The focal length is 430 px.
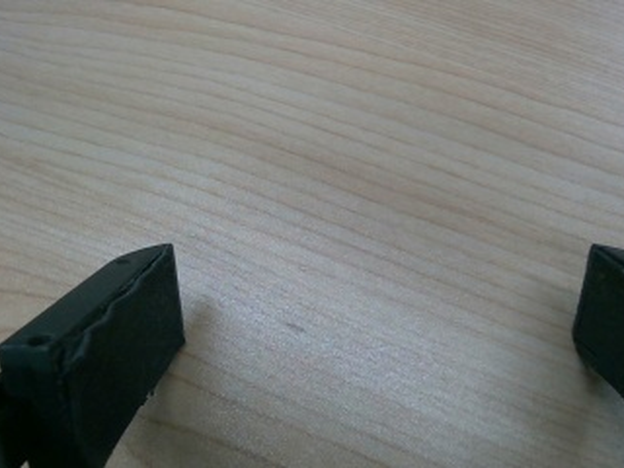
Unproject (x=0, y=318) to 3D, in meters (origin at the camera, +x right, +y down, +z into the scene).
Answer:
(-0.073, 0.020, 0.104)

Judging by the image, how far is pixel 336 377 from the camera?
0.093 m

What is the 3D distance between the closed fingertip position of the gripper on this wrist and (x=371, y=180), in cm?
2.2

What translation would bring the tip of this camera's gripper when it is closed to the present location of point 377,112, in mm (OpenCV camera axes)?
(3, -43, 15)

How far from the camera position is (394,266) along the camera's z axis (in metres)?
0.104

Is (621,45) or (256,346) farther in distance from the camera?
(621,45)

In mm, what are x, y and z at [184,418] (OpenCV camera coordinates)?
(-27, 39, 92)

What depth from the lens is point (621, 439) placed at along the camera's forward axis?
8.3cm

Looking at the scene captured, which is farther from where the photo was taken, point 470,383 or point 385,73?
point 385,73

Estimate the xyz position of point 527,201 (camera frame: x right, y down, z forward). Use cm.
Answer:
(5.8, -0.9, 11.0)

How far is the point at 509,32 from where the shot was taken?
14.0cm

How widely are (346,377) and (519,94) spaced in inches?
3.94

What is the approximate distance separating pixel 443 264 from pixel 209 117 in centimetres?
8.0

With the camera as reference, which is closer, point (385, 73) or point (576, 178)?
point (576, 178)

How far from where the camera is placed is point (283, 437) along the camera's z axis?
8.9 cm

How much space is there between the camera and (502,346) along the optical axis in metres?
0.093

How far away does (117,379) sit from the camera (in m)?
0.066

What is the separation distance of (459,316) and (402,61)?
0.279ft

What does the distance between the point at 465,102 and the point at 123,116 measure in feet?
0.340

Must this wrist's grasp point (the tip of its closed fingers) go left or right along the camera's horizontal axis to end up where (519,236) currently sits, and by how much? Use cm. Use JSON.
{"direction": "right", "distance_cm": 3.7}

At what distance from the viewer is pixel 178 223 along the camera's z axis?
11.3cm

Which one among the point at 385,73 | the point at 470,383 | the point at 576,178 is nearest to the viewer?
the point at 470,383

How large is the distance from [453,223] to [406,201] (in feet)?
0.044

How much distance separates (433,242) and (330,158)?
0.037 metres

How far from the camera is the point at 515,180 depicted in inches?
4.44

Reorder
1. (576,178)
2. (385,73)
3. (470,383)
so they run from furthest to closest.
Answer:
(385,73) > (576,178) > (470,383)

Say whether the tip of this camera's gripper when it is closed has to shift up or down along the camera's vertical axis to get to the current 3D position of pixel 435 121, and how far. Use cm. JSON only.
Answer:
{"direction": "up", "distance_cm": 4.0}
